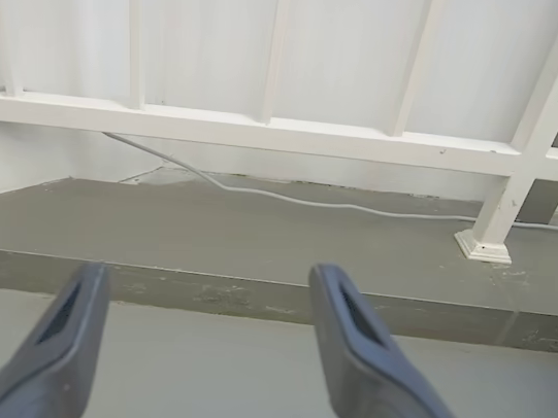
Give me the depth of the surface at <373, 236>. Measure in cm.
89.9
Give me the depth of the surface at <99, 44>. Measure in cm.
84.9
Give me the depth of the surface at <526, 138>. Measure in cm.
80.5
Give me the depth of the surface at <494, 83>. Measure in cm.
102.5
Give me the depth of the surface at <195, 407>. Measure in cm.
61.5
Give me the depth of the surface at <282, 397>. Measure in cm.
65.4
